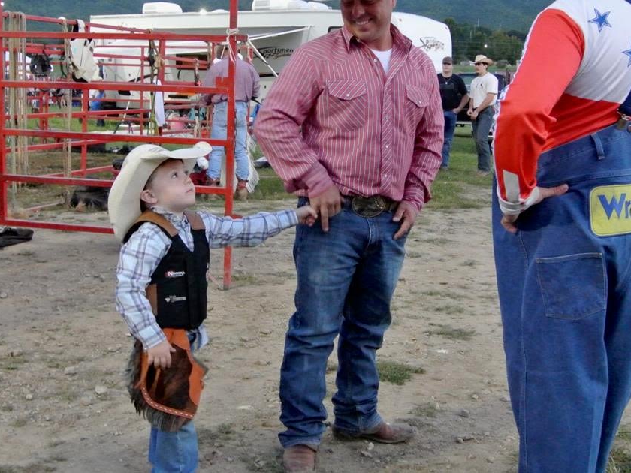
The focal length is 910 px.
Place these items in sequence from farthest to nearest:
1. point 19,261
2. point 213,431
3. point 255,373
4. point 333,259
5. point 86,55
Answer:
point 86,55 → point 19,261 → point 255,373 → point 213,431 → point 333,259

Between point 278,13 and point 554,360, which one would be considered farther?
point 278,13

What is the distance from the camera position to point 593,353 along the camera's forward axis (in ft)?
7.91

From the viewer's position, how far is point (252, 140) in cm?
1201

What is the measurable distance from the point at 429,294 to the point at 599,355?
3.85 metres

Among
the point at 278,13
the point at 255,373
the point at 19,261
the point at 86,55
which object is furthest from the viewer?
the point at 278,13

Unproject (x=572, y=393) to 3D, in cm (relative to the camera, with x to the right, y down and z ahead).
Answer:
(69, 42, 241)

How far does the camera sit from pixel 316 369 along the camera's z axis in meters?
3.39

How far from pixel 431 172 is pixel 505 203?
3.72 ft

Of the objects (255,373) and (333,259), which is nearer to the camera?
(333,259)

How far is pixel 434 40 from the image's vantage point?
20731 millimetres

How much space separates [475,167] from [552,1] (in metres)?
12.6

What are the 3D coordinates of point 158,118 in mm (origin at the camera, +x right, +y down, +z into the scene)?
(-1818, -1370, 10638)

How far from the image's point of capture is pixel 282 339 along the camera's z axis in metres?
5.13

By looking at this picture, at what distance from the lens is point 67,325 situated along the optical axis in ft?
17.5

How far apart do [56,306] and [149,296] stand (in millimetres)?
3039

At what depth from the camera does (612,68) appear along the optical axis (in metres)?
2.31

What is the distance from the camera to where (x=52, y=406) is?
13.4 feet

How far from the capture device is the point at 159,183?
2.94 metres

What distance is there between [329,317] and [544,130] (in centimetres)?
134

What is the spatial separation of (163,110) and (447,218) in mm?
3814

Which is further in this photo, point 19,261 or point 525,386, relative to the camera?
point 19,261

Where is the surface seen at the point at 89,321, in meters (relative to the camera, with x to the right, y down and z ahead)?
(-1.33, 0.50, 5.41)
